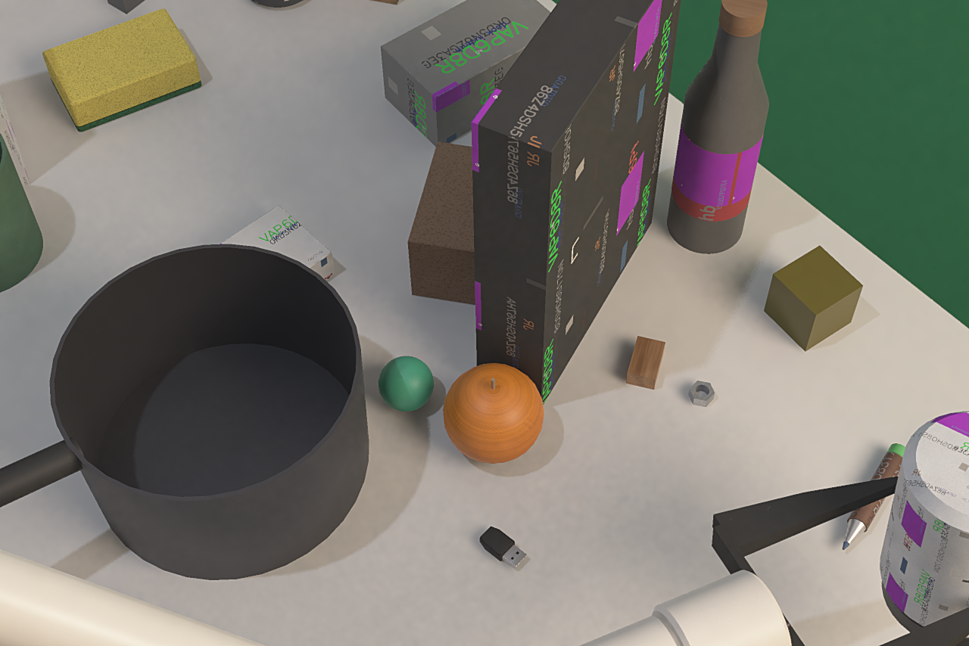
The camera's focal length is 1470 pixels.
The straight-line distance between the block located at (645,362) and the box located at (456,63) is 30 cm.
The camera is separated from the nut located at (702,388) by 107 cm.
In the real scene, the sponge located at (122,69) and point (599,645) are separated by 69 cm, point to point.
Of the two, the sponge located at (122,69) and point (599,645), the one nearest the camera is point (599,645).
The block located at (645,362) appears at a camera distance of 107 cm.
The distance between the lens and the box located at (456,63) is 118 cm.
The scene depth at point (128,452) is 104 cm.
Out of point (205,557) and point (945,610), closest to the camera is point (945,610).
